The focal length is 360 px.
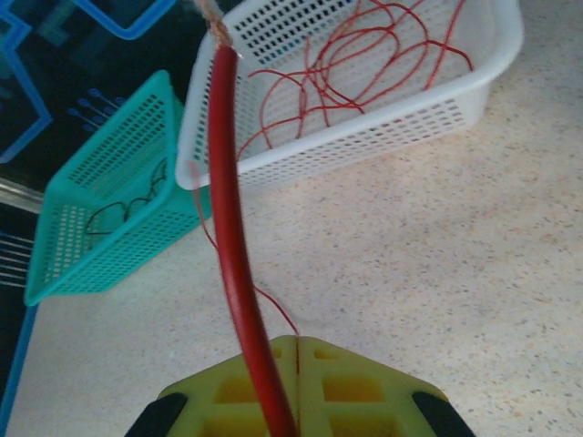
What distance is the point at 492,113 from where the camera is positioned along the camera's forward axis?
12.93 inches

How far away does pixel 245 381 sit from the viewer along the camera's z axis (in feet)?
0.23

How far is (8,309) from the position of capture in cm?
77.8

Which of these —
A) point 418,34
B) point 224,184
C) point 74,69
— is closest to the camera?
point 224,184

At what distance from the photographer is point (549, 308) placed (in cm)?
25.5

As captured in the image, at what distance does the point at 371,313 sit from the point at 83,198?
23.97 inches

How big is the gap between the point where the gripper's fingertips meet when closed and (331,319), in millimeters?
268

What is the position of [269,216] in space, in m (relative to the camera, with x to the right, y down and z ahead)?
(-0.030, -0.007, 0.449)

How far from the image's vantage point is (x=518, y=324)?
261mm

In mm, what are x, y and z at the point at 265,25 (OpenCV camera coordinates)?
(-36, -263, 474)

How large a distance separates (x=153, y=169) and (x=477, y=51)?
21.24 inches

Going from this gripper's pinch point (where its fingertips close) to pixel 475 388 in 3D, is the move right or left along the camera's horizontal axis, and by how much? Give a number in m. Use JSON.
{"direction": "right", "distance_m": 0.135}

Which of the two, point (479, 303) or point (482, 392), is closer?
point (482, 392)

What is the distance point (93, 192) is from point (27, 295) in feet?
0.75

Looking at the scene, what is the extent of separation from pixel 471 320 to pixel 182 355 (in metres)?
0.34

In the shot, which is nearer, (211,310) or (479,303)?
(479,303)

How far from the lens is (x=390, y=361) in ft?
1.00

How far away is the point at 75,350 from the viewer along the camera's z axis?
1.994 ft

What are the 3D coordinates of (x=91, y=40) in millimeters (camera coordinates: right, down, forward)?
(-314, -284, 550)

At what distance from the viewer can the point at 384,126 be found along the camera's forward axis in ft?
0.99

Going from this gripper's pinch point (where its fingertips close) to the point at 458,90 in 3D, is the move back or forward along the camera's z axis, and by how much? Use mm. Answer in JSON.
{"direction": "forward", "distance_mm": 148}

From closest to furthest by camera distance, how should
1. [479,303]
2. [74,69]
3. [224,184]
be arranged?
1. [224,184]
2. [479,303]
3. [74,69]

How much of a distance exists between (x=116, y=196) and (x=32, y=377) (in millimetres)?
373

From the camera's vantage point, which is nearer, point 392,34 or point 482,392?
point 482,392

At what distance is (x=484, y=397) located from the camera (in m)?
0.26

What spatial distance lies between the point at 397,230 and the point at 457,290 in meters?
0.08

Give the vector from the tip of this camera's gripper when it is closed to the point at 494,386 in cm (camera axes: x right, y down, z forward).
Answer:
(14.6, 8.5, 16.4)
